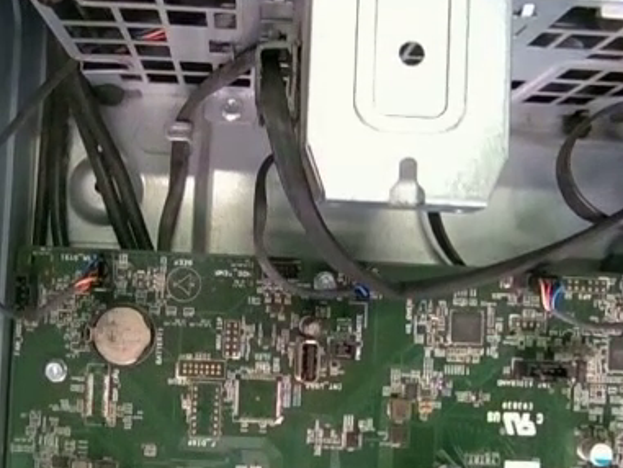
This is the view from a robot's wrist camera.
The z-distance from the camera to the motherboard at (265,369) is 0.23m.
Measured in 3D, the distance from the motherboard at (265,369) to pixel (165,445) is 0.05m.
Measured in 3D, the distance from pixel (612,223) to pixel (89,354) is 0.19m.
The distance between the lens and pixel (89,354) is 0.22m.
